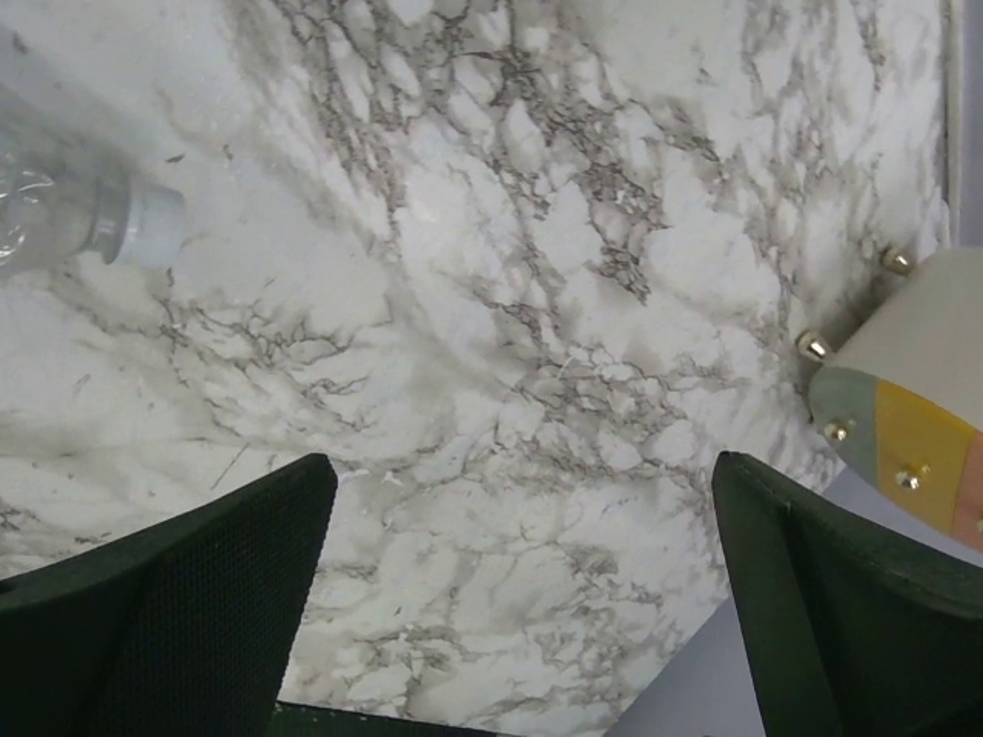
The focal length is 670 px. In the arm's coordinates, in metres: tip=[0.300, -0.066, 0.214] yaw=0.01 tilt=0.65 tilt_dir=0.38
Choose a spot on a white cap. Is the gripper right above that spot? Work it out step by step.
White cap: pixel (158, 211)
Going straight down, the gripper lands at: (249, 183)
Error right in the picture: about -0.040 m
Error up in the picture: about 0.011 m (measured parallel to the ground, though from here the point appears below the landing spot)
Picture right, in the arm's axes = (cos(yaw), sin(yaw)) = (cos(0.01), sin(0.01)) = (1.000, 0.010)
Picture up, in the arm's axes = (-sin(yaw), cos(yaw)) = (-0.010, 1.000)
Move = error right * picture right + error up * picture up = -0.040 * (1.000, 0.010) + 0.011 * (-0.010, 1.000) = (-0.040, 0.011) m
New position = tip + move = (0.300, -0.066) + (-0.040, 0.011) = (0.260, -0.055) m
Length of the move = sqrt((-0.040)^2 + 0.011^2) = 0.041 m
Lined up (within 0.02 m)? 0.041 >= 0.02, so no
